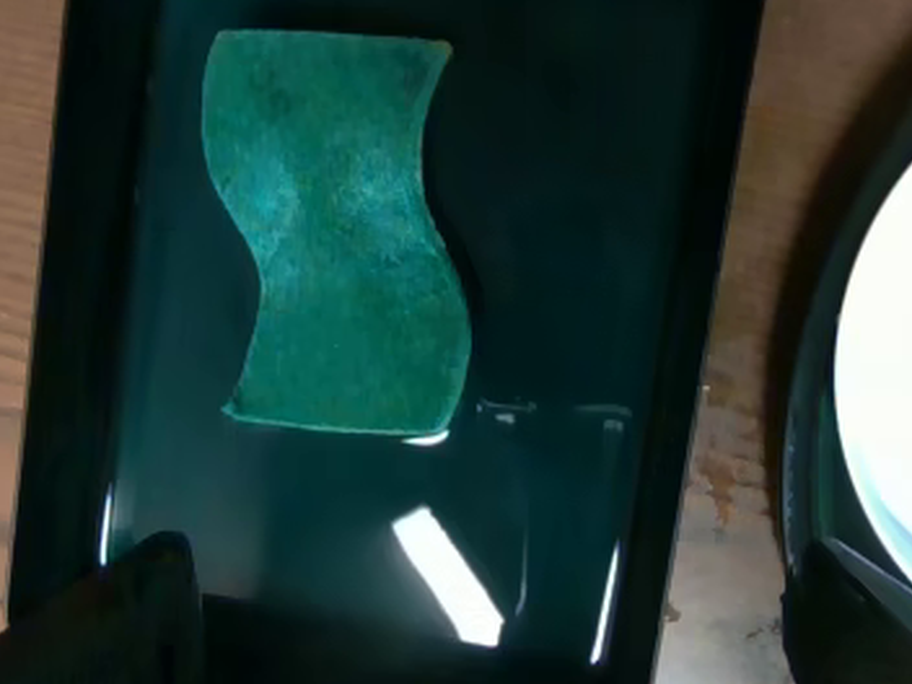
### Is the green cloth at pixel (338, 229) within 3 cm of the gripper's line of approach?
No

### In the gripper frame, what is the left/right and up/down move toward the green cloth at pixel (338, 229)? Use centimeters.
4.5 cm left, 2.1 cm down

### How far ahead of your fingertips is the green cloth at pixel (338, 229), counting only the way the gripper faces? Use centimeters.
15.5 cm

